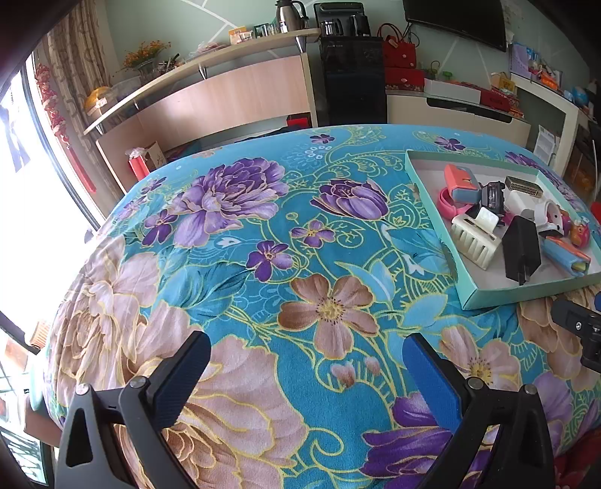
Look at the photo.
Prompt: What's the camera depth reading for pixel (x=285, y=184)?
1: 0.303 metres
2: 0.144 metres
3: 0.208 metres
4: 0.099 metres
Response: 1

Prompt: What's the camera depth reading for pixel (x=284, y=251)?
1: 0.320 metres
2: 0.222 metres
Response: 2

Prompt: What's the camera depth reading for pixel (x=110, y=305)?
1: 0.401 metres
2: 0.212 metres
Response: 2

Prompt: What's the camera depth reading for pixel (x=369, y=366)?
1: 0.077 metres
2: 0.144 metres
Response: 2

